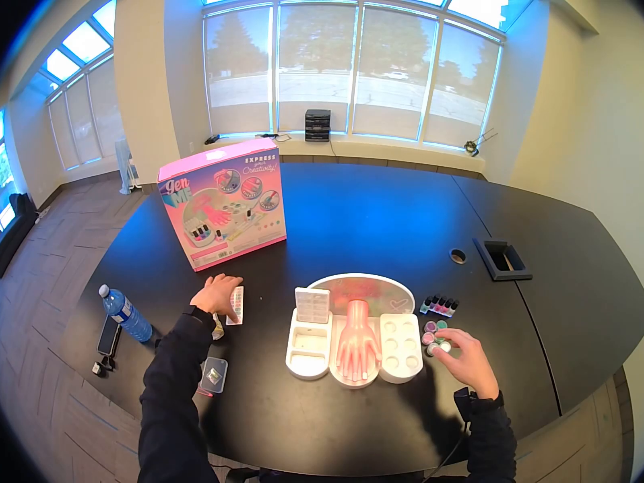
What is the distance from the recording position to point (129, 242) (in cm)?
77.6

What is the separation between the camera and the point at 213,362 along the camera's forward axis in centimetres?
47.3

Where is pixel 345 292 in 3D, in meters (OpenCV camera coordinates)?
(0.056, 0.122, 0.588)

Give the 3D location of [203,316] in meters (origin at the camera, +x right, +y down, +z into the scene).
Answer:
(-0.228, 0.142, 0.421)

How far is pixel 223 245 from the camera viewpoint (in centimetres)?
65.9

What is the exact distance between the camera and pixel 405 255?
0.788 metres

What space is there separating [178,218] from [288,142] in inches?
84.63

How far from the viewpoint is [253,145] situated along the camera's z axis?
564mm

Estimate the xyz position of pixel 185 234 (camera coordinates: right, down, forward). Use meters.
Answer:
(-0.359, -0.019, 0.579)

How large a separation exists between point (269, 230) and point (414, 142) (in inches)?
101.08

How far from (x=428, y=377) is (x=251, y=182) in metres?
0.629

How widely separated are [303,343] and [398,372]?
0.216 m

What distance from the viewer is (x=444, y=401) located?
1.369 feet

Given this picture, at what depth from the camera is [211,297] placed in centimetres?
45.3

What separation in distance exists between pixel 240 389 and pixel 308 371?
0.524ft

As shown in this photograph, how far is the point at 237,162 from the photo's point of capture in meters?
0.543

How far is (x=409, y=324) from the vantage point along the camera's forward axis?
1.694 feet

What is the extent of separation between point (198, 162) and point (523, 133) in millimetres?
2730
